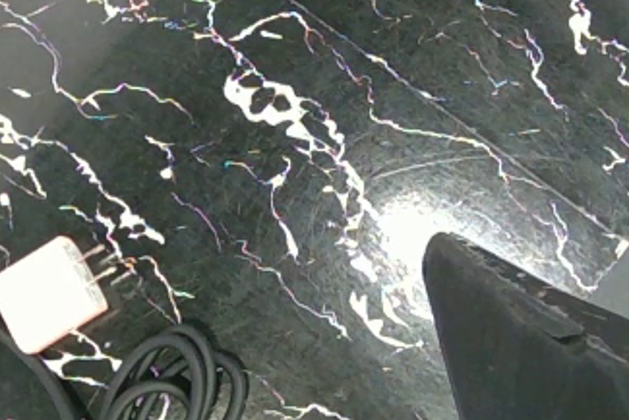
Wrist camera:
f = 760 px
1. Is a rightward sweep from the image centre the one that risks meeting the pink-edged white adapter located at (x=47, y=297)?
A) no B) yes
A) no
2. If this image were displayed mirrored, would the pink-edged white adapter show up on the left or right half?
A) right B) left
A) right
